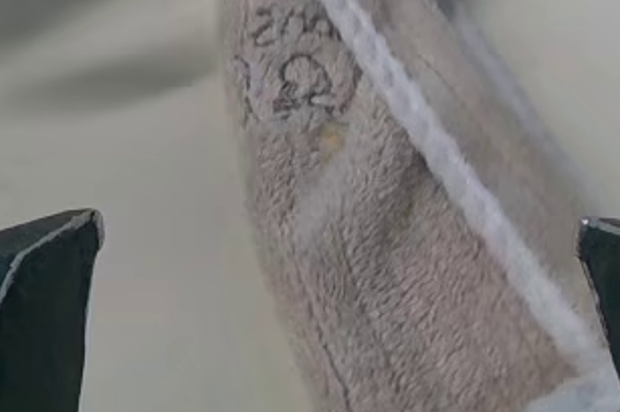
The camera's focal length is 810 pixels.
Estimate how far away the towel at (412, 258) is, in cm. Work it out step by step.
Real size: about 8.7 cm
Opposite edges: (276, 300), (587, 206)
Size in pixels = sqrt((587 - 276)^2 + (300 - 206)^2) = 325 px
Distance from the camera = focal length * real size / size in pixels = 810 * 8.7 / 325 = 21.7 cm
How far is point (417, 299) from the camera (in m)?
0.201
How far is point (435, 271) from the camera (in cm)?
20.6
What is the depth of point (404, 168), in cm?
22.5
